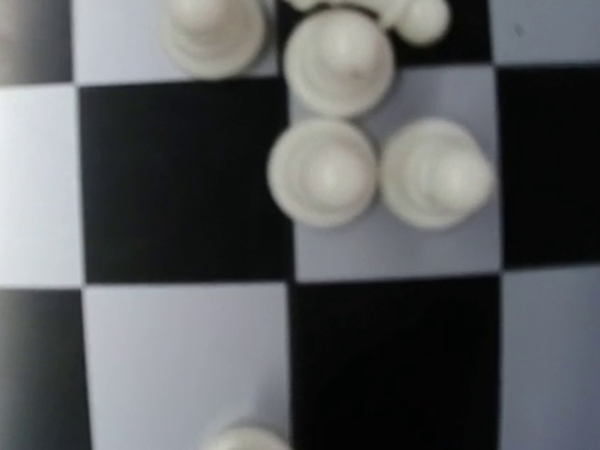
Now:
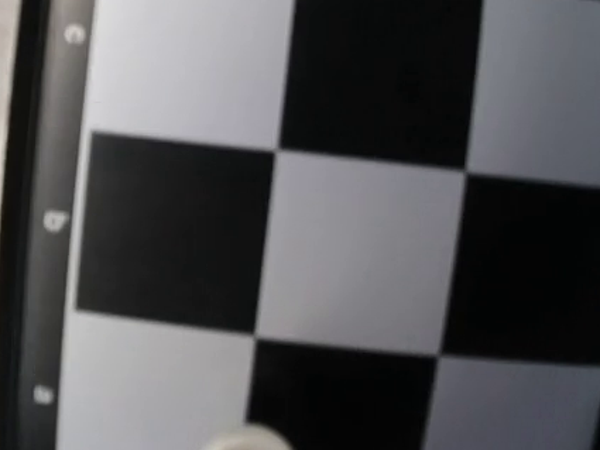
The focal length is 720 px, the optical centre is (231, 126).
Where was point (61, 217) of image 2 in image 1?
out of view
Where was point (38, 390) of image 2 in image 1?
out of view
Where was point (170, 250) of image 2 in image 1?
out of view
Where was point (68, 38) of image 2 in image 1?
out of view
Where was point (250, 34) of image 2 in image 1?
out of view
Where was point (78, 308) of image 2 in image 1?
out of view
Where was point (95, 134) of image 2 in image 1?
out of view
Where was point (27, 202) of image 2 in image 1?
out of view
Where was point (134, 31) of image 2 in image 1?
out of view
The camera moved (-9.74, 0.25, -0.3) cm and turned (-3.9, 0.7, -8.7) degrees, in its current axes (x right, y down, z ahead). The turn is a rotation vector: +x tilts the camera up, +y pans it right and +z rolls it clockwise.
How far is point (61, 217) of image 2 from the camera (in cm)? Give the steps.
Same point in image 1: out of view, so can't triangulate
Depth ≈ 12.0 cm
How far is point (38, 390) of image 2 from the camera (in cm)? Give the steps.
Same point in image 1: out of view, so can't triangulate
Depth ≈ 12.2 cm
